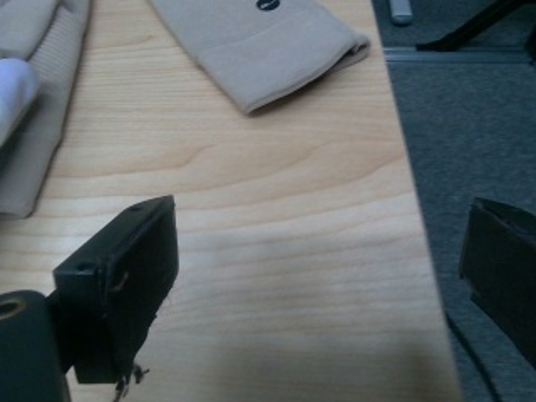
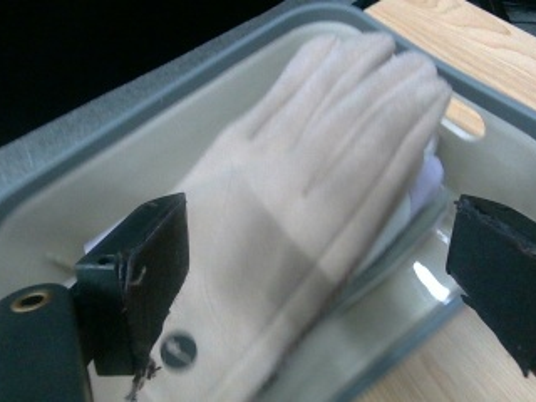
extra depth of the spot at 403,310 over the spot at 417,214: 0.028 m
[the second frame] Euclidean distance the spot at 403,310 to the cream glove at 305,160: 0.126 m
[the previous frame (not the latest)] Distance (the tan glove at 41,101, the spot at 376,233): 0.173 m
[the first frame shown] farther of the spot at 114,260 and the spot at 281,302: The spot at 281,302
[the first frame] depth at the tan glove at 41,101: 0.184 m
